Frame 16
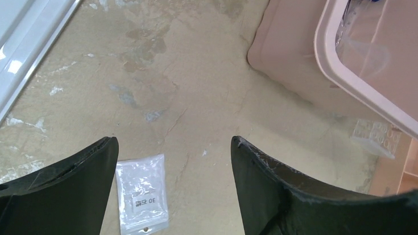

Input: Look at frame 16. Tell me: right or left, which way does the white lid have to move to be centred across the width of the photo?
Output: right
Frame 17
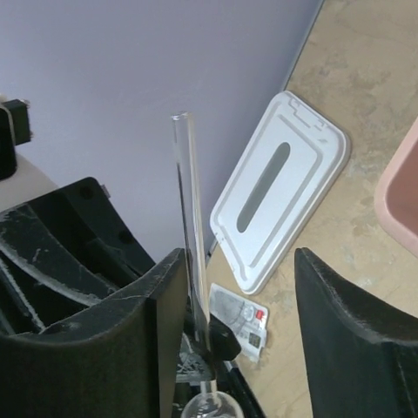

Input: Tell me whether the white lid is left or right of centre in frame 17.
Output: right
